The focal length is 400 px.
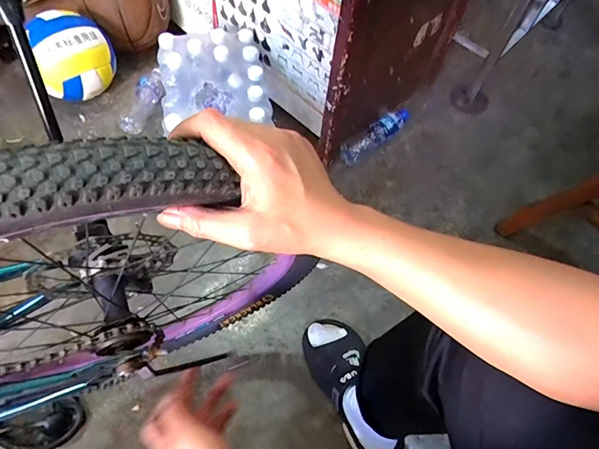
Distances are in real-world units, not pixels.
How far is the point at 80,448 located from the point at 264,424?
333mm

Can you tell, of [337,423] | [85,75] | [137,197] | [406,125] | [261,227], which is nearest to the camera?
[137,197]

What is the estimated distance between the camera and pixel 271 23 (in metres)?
0.880

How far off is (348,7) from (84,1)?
0.765 meters

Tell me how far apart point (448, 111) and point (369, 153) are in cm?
26.4

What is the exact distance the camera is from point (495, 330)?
284 millimetres

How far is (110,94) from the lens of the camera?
1082 millimetres

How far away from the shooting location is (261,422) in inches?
29.27

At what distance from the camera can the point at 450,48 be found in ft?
3.525

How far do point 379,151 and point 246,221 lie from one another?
85.4 cm

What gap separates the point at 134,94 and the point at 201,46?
0.281 m

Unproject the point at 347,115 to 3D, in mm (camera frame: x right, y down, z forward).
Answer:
(112, -253, 928)

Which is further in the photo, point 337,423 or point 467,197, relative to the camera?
point 467,197

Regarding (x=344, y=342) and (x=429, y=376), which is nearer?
(x=429, y=376)

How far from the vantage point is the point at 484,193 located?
40.78 inches

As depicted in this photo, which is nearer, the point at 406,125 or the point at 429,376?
the point at 429,376

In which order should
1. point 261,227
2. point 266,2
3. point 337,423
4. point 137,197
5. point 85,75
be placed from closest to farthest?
point 137,197 < point 261,227 < point 337,423 < point 266,2 < point 85,75

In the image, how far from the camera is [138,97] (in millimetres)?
1065

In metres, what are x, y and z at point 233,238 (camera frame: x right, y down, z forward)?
(-0.046, 0.010, 0.279)

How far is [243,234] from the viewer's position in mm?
277

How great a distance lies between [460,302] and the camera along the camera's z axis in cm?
28.9

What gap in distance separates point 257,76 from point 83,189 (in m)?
0.723

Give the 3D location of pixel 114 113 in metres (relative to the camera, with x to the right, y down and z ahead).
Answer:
(-0.486, -0.292, 1.050)
